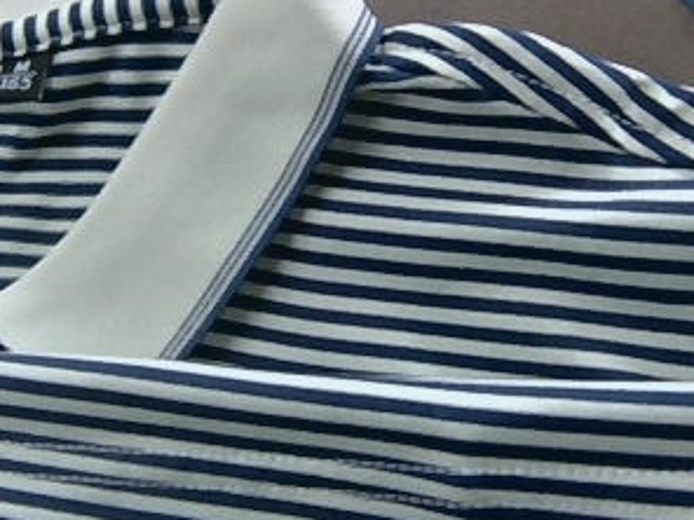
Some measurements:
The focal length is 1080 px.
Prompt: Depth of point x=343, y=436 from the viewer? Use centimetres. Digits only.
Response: 22.6

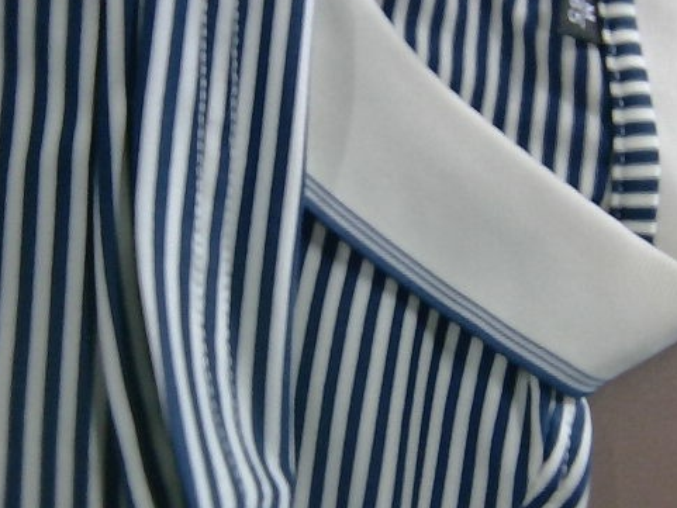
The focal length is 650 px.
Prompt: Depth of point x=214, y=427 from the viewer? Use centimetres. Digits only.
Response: 12.7

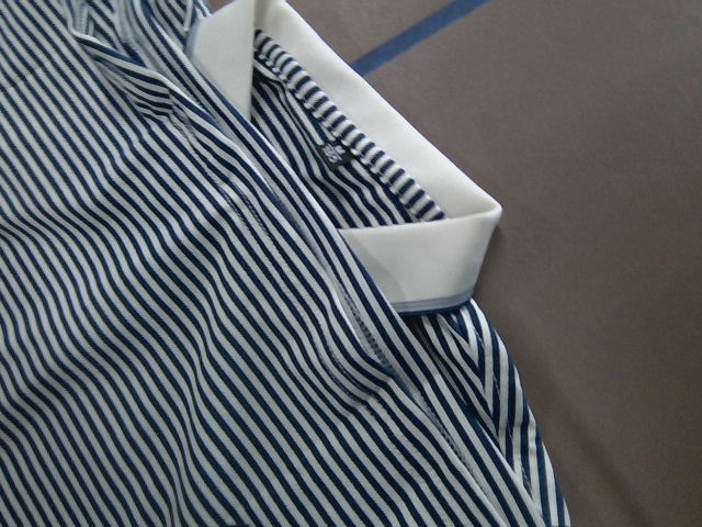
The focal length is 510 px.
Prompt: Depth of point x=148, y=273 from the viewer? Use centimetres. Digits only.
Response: 24.0

